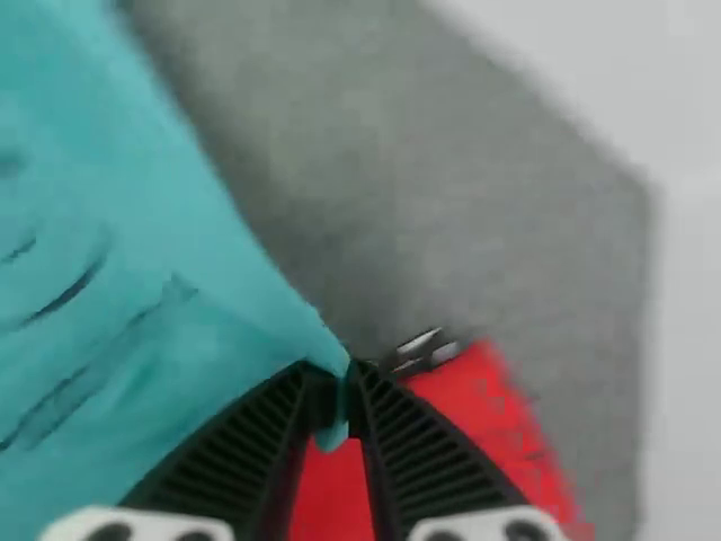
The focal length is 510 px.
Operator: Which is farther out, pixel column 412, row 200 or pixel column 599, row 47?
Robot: Pixel column 599, row 47.
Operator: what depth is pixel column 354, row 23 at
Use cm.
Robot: 30cm.
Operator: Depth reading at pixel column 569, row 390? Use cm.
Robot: 38cm.
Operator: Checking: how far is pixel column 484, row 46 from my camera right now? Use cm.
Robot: 37cm.
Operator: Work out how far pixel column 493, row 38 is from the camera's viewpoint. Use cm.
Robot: 38cm.
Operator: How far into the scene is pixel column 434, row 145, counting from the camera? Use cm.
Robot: 33cm.
